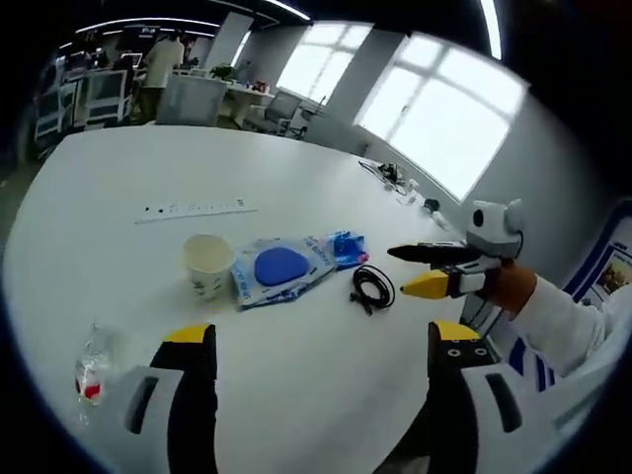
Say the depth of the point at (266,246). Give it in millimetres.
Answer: It's roughly 392 mm from the lens.
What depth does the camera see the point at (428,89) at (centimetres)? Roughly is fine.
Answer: That's 178 cm.
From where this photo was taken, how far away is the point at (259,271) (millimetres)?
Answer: The camera is 343 mm from the point at (259,271).
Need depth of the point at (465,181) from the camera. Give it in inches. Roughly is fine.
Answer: Looks like 69 in.
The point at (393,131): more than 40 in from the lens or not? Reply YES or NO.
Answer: YES.
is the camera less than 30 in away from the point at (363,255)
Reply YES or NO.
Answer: YES.
